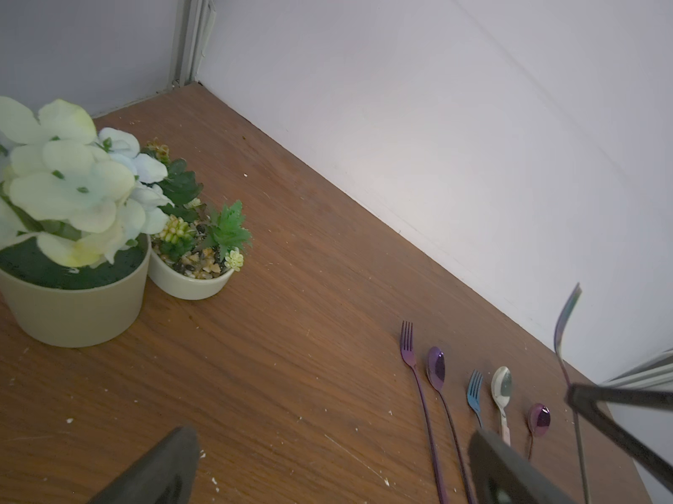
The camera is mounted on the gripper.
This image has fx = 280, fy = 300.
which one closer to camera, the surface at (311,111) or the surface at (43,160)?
The surface at (43,160).
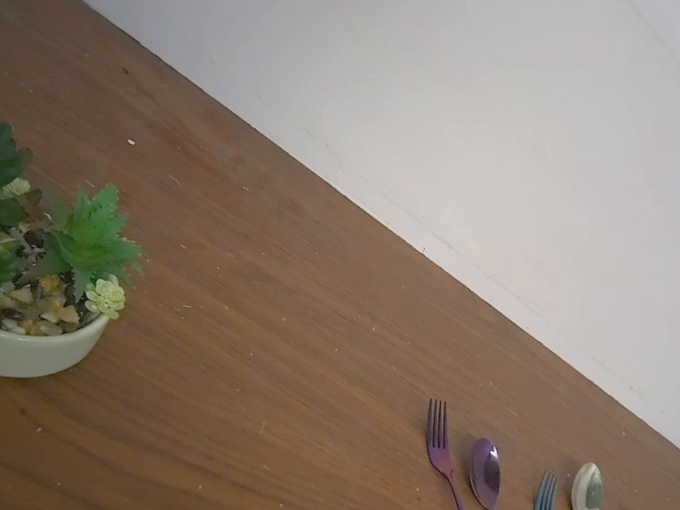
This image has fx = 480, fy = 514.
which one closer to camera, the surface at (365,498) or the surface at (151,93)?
The surface at (365,498).
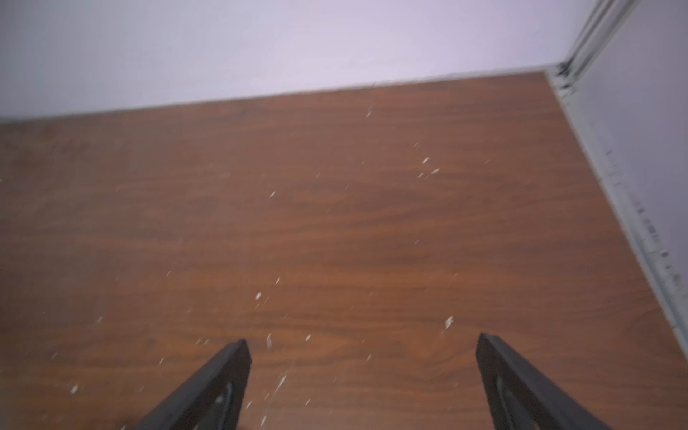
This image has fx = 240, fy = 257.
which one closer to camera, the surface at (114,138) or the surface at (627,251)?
The surface at (627,251).
